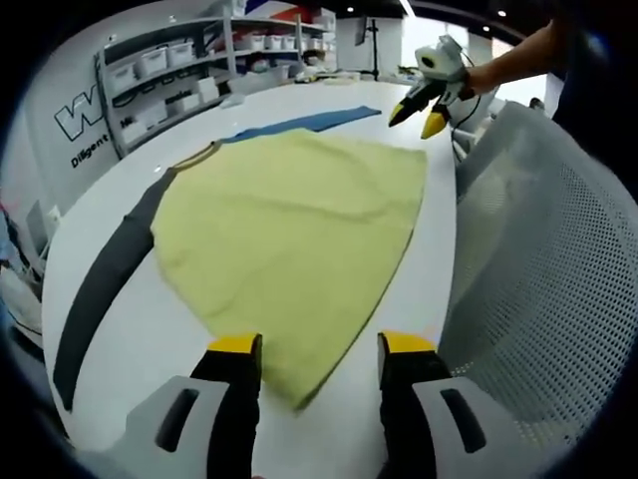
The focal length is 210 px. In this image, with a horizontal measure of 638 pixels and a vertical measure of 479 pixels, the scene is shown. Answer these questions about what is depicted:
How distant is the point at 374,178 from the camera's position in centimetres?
25.8

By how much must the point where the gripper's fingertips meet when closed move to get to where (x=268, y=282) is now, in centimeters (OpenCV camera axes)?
(-4.0, -1.6, 3.7)

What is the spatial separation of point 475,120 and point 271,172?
98.3 cm

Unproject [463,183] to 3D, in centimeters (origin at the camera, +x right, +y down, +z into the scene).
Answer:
(23.1, -9.2, 28.6)

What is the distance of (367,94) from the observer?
2.660 ft

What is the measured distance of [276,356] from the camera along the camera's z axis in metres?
0.122

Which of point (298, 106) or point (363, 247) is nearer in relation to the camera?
point (363, 247)

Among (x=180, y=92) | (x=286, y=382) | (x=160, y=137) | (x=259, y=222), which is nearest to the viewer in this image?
(x=286, y=382)

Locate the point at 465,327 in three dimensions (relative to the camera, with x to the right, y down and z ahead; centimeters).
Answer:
(10.5, 6.6, 12.1)

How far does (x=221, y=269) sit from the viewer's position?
6.68 inches

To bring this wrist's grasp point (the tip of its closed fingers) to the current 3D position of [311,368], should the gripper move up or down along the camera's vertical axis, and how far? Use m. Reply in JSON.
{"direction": "down", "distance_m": 0.032}

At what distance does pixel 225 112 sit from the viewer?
0.724 metres

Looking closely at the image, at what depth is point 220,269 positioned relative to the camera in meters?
0.170

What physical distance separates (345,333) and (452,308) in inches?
3.43

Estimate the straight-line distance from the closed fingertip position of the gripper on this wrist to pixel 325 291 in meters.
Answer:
0.033

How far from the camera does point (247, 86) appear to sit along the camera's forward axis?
3.718 ft

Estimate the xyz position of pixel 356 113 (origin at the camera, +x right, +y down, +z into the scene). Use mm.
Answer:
(92, -348, 509)

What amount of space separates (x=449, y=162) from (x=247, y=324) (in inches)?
14.71

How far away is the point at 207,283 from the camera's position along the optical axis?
6.30 inches

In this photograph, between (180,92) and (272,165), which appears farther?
(180,92)

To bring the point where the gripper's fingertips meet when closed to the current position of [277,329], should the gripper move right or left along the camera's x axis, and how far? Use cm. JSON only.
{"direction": "left", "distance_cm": 2.9}

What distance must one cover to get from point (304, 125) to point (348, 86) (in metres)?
0.958

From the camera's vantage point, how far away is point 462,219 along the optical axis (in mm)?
214

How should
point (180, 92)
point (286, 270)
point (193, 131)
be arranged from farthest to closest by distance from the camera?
1. point (180, 92)
2. point (193, 131)
3. point (286, 270)

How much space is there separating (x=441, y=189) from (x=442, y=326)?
0.189 m

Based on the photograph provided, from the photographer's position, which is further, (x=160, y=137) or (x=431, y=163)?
(x=160, y=137)

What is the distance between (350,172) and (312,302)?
18.5 cm
